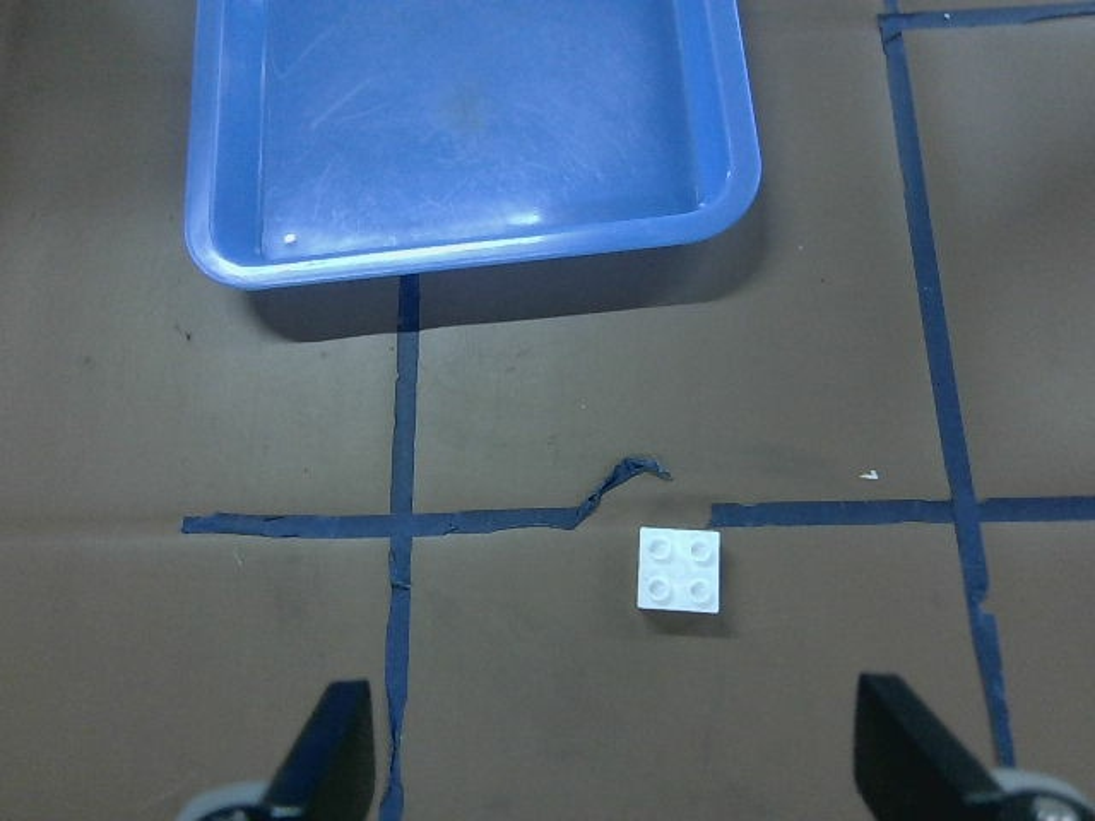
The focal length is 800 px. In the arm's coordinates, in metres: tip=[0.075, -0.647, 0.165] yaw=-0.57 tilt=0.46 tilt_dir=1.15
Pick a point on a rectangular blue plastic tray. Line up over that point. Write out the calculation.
Rectangular blue plastic tray: pixel (373, 137)
Going straight down, the gripper lands at: (618, 693)
Gap right in the image ≈ -0.109 m
Gap up in the image ≈ 0.269 m
Image right, in the arm's axes = (cos(yaw), sin(yaw)) = (cos(-0.57), sin(-0.57)) = (0.842, -0.540)
Image up, in the arm's axes = (-sin(yaw), cos(yaw)) = (0.540, 0.842)
Move = gap right × image right + gap up × image up = -0.109 × (0.842, -0.540) + 0.269 × (0.540, 0.842) = (0.053, 0.285) m
New position = tip + move = (0.075, -0.647) + (0.053, 0.285) = (0.128, -0.362) m
Distance to move = √(0.053² + 0.285²) = 0.290 m
Lined up to begin with (within 0.02 m)? 0.290 ≥ 0.02, so no
